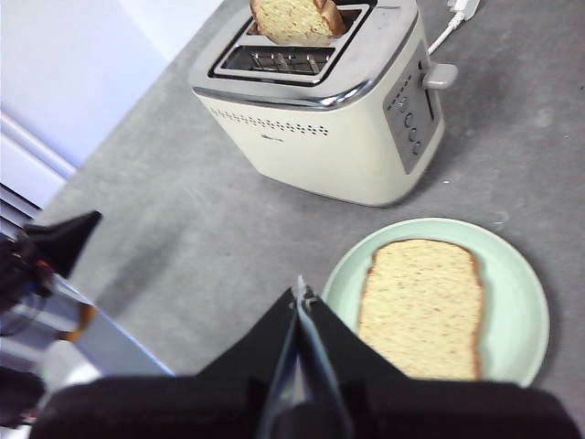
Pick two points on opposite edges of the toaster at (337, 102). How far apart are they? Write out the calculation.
Real size ≈ 26.3 cm
Edges: (202, 102), (440, 102)
Apparent size = 440 - 202 = 238 px
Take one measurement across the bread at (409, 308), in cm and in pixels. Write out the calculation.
Real size ≈ 10.9 cm
Edges: (361, 307), (481, 311)
Apparent size = sqrt((481 - 361)^2 + (311 - 307)^2) = 120 px
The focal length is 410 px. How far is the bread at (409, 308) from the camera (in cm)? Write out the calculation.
Distance = focal length * real size / apparent size = 410 * 10.9 / 120 = 37.2 cm
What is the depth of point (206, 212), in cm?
61.1
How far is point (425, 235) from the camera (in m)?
0.43
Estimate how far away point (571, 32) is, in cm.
51.8
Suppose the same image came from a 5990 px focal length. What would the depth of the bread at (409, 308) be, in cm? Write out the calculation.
Distance = focal length * real size / apparent size = 5990 * 10.9 / 120 = 544.1 cm
